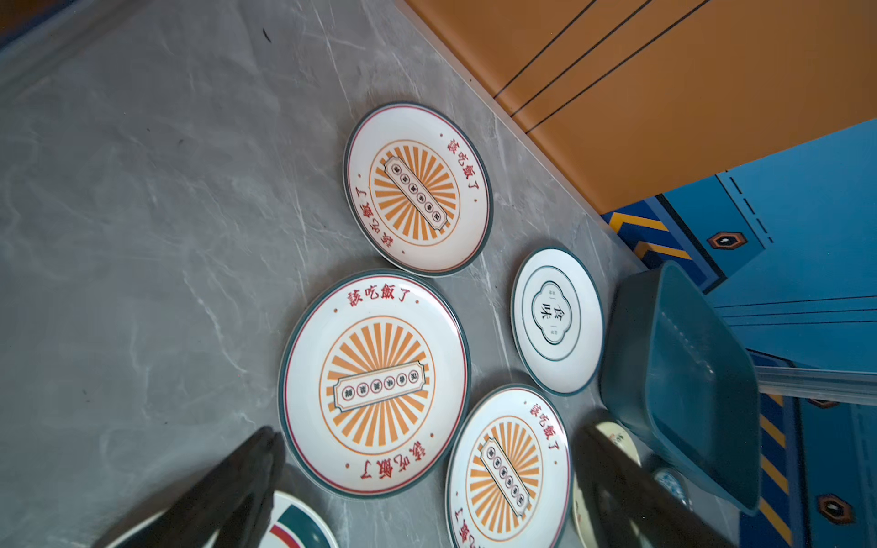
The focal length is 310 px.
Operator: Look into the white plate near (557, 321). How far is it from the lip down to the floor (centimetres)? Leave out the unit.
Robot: 1.2
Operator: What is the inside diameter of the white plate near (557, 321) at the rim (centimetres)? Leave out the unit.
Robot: 15.8
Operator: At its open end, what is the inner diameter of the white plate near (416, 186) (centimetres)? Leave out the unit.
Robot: 16.2
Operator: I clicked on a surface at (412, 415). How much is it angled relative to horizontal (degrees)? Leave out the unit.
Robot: 3
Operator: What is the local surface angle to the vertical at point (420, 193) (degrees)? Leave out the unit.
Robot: 89
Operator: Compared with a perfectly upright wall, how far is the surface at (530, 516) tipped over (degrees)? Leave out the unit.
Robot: 85
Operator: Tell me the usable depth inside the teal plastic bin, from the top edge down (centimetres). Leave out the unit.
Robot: 6.6
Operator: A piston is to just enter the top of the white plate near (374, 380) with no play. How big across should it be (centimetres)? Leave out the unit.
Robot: 16.5
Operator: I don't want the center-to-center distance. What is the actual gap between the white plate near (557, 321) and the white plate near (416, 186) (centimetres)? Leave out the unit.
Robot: 6.6
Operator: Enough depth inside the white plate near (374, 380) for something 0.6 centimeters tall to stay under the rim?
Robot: Yes
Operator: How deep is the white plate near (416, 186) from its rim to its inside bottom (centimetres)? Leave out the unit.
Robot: 1.1
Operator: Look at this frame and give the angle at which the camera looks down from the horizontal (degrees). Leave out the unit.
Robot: 57
